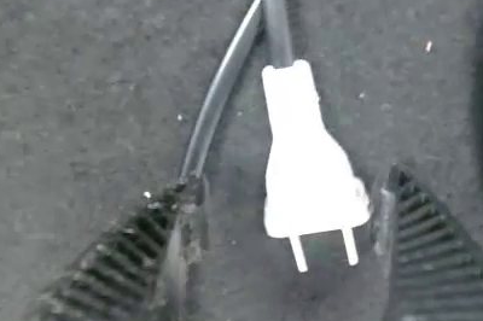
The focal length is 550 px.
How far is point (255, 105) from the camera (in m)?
0.126
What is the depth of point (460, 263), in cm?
9.6
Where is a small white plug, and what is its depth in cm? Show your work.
Position in the image: (315, 196)
Endpoints: (267, 167), (351, 165)
Size in pixels = √((351 − 267)² + (167 − 165)²) = 84 px
Real size ≈ 2.0 cm
Distance = focal length × real size / size in pixels = 550 × 2.0 / 84 = 13.1 cm
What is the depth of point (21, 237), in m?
0.138
